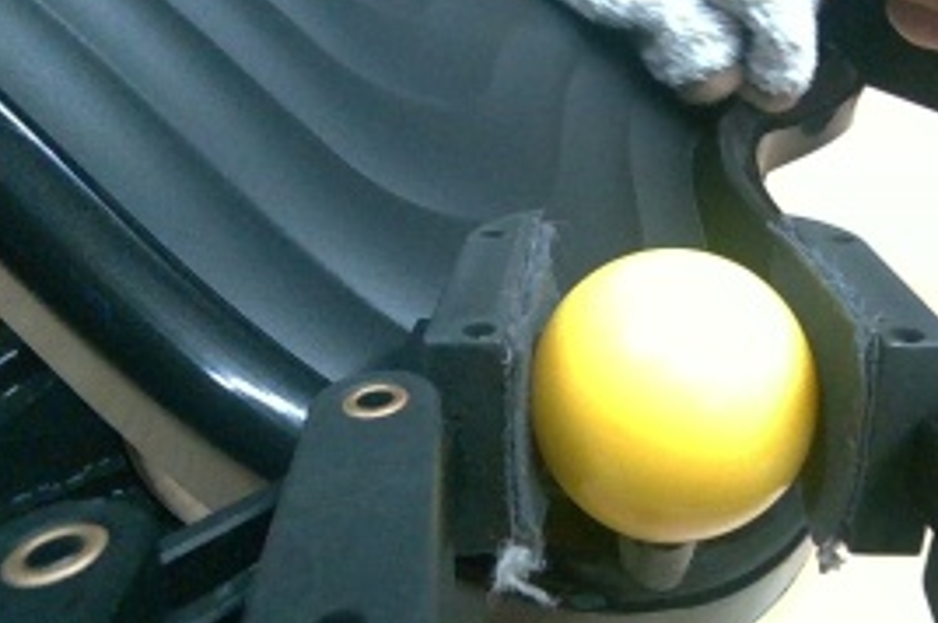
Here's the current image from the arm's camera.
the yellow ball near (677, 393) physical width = 0.034 meters.
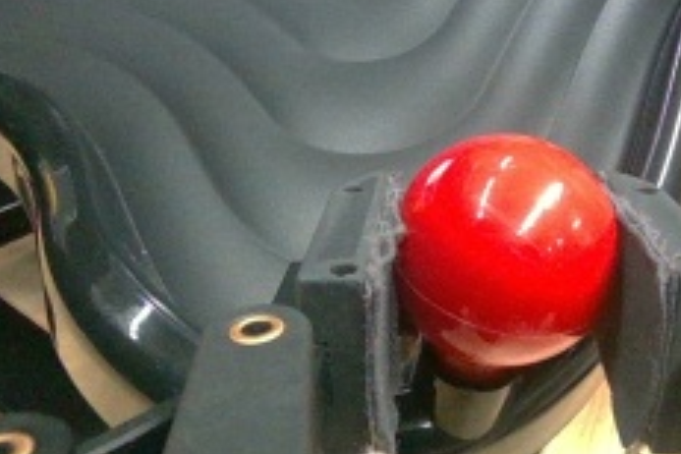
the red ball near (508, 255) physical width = 0.030 meters.
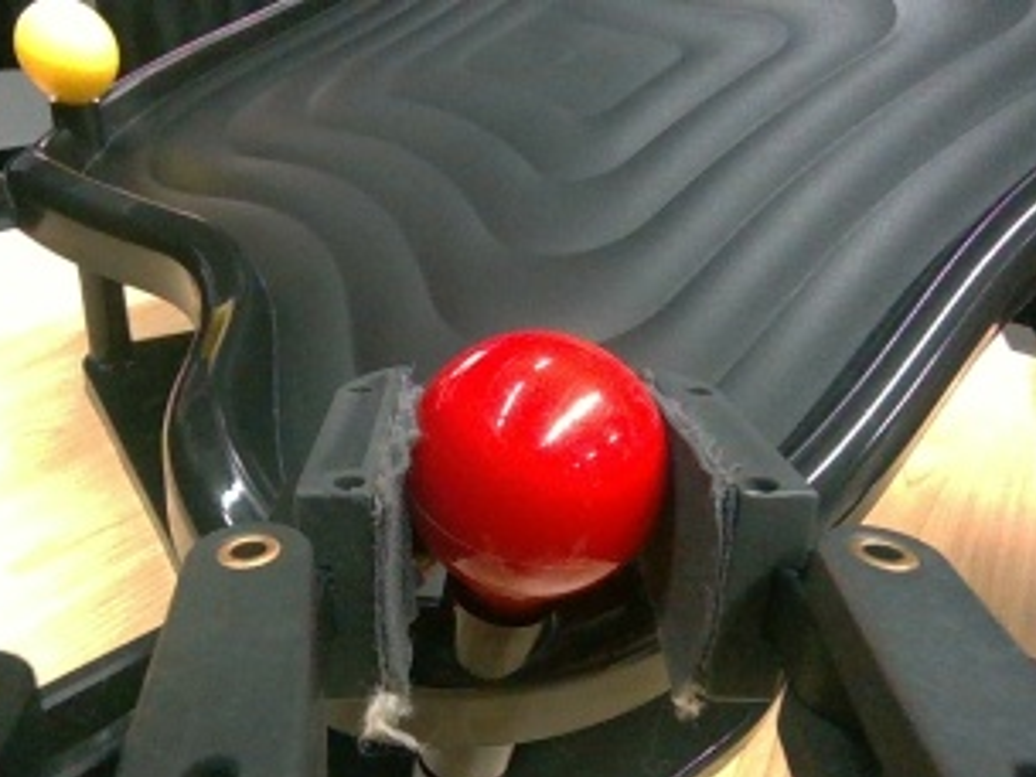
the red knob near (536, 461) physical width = 0.033 meters.
